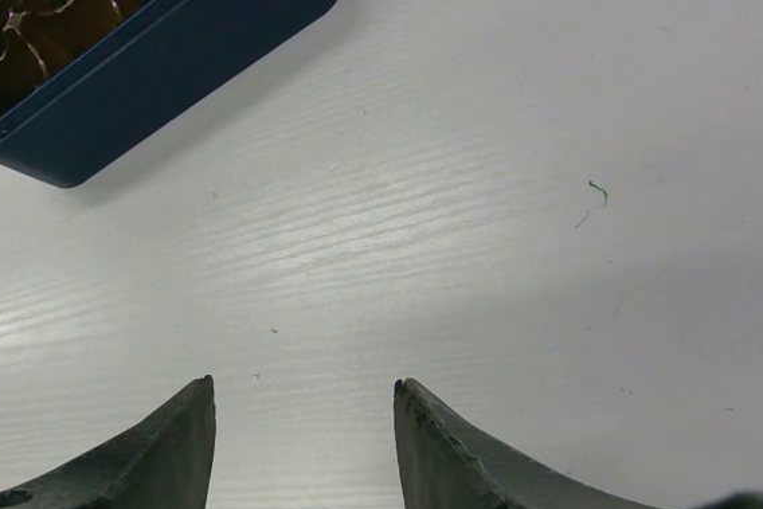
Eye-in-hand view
How far to the left or right of where the gripper is pointing is the brown gridded insert? In mm, please. -> To line the gripper up with the brown gridded insert, it needs to move 132 millimetres to the left.
Should you shift left or right to be lined up with the dark blue gridded box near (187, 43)? -> To center on the dark blue gridded box, the arm must translate left.
Along the tool's pointing axis, how far past the tip is the brown gridded insert? In mm, please. -> Ignoring sideways offset, the brown gridded insert is ahead of the fingertips along the tool axis by 179 millimetres.
How much more must the gripper move forward for its fingers to be level with the dark blue gridded box? In mm, please. -> Depth-wise, along the approach, the dark blue gridded box lies in front of the fingers by 156 millimetres.
